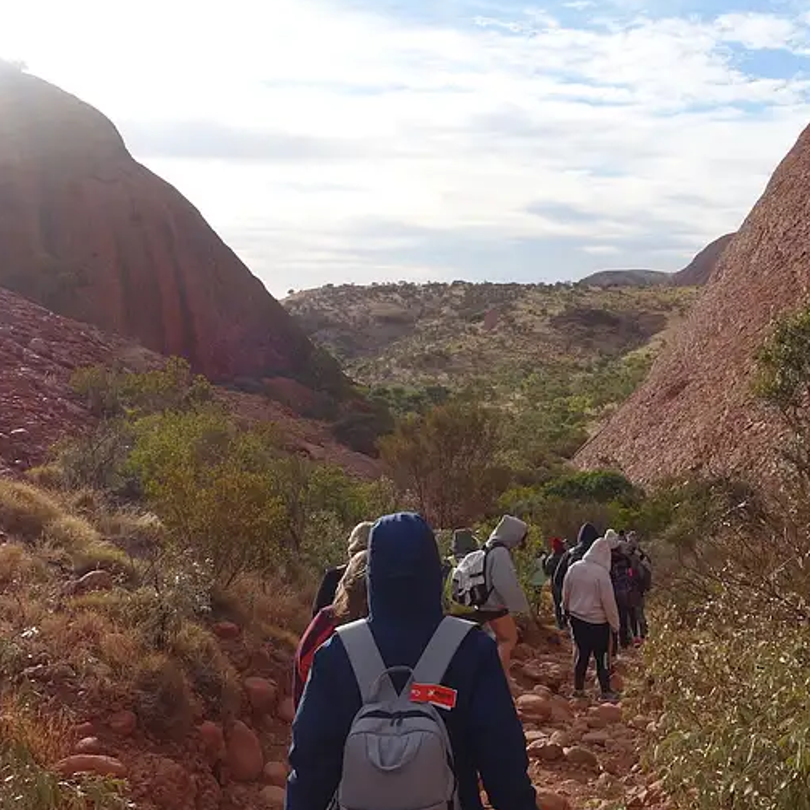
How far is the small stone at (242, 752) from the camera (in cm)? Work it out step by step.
Endpoints: (243, 722), (243, 782)
Physical size ≈ 36.0 cm
Apparent size = 782 - 722 = 60 px
Focal length ≈ 1060 px
Distance from the camera = focal length × physical size / apparent size = 1060 × 36.0 / 60 = 636.0 cm
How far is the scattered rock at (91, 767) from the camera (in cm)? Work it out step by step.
Endpoints: (56, 766), (126, 769)
Physical size ≈ 34.6 cm
Apparent size = √((126 - 56)² + (769 - 766)²) = 70 px
Distance from the camera = focal length × physical size / apparent size = 1060 × 34.6 / 70 = 523.9 cm
